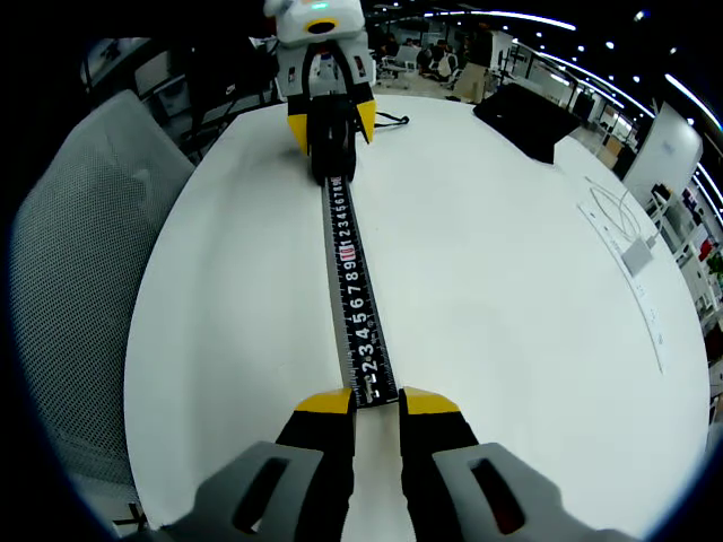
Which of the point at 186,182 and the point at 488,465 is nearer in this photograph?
the point at 488,465

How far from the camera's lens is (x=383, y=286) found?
169mm

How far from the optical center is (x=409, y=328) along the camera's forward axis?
0.153 metres

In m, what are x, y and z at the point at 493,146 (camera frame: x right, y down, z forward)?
(0.214, -0.230, 0.333)

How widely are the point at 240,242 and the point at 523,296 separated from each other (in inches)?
9.69

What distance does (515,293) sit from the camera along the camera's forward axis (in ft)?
0.564

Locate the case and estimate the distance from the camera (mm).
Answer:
(330, 130), 186 mm

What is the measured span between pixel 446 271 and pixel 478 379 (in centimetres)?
8.5

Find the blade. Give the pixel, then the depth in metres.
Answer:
(350, 288), 0.155 metres

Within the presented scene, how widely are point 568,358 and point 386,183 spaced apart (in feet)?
0.793

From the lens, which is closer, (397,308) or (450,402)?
(450,402)

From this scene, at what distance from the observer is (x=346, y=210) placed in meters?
0.195

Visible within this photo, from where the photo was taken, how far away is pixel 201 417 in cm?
10.8

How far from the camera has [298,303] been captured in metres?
0.159

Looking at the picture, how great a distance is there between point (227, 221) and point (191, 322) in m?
0.106

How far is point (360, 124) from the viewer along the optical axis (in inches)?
8.34

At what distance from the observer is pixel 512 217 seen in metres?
0.224

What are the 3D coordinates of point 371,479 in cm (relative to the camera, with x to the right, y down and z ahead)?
(0.0, 11.3, 10.0)

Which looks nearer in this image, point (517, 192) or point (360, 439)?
point (360, 439)
